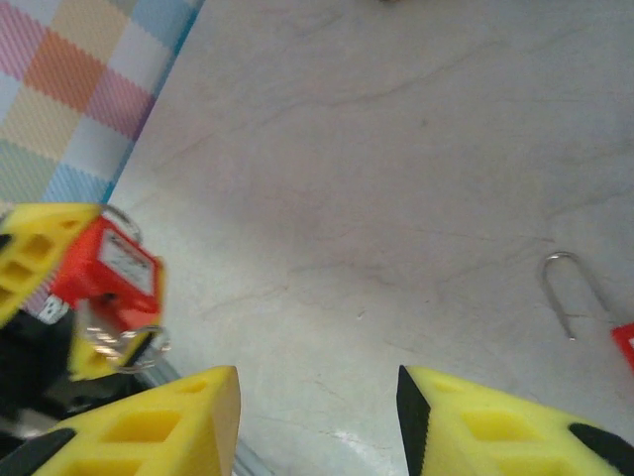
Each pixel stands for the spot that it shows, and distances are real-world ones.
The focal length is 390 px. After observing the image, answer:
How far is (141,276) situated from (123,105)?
23.92 inches

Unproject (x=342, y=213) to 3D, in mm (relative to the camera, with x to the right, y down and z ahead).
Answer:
(29, -25, 384)

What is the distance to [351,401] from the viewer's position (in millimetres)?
328

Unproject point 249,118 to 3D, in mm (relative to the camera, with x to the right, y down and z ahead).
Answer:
(-82, -157, 505)

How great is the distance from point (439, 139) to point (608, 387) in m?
0.22

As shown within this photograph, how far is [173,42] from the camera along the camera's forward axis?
69.4cm

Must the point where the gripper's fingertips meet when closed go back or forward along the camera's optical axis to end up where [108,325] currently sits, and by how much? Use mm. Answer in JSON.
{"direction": "forward", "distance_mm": 55}

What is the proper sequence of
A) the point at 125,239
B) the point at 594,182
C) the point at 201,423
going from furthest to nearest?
the point at 594,182 → the point at 125,239 → the point at 201,423

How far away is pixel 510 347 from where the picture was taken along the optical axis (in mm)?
274

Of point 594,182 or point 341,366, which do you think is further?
point 341,366

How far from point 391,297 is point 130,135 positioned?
0.58 meters

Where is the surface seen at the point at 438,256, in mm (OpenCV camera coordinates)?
(104, 14, 320)

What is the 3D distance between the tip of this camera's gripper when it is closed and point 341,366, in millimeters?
261

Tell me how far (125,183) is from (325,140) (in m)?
0.39

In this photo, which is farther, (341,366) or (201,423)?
(341,366)

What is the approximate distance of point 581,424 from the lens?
0.06 meters

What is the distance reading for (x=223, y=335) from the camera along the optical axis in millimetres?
427

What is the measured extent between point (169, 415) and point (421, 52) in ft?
1.33

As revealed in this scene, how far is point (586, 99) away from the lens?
28.9cm

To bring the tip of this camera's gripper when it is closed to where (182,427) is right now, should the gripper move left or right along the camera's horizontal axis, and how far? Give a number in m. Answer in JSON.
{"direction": "left", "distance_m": 0.023}

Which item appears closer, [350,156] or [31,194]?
[350,156]

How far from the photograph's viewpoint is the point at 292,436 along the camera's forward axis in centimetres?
34.8

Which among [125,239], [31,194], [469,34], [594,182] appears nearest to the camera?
[125,239]

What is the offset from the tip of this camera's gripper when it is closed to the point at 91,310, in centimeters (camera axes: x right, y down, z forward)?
(-8.5, -0.8, 5.4)

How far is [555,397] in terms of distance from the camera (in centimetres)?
25.2

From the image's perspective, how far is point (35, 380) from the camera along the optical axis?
0.18 m

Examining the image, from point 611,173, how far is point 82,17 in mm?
704
